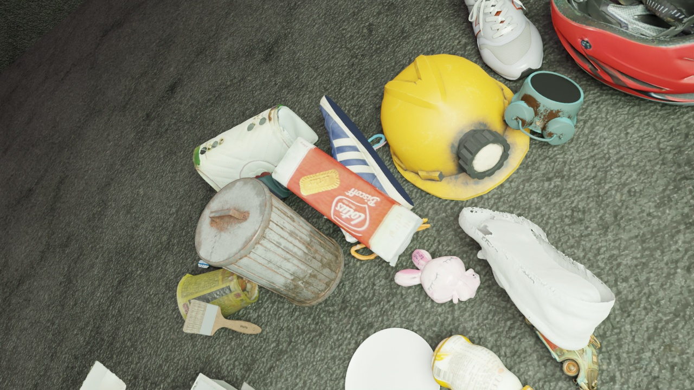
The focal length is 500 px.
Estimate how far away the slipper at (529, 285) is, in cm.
55.9
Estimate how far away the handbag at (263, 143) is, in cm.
91.5
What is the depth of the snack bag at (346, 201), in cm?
71.0
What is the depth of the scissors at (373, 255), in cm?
72.7
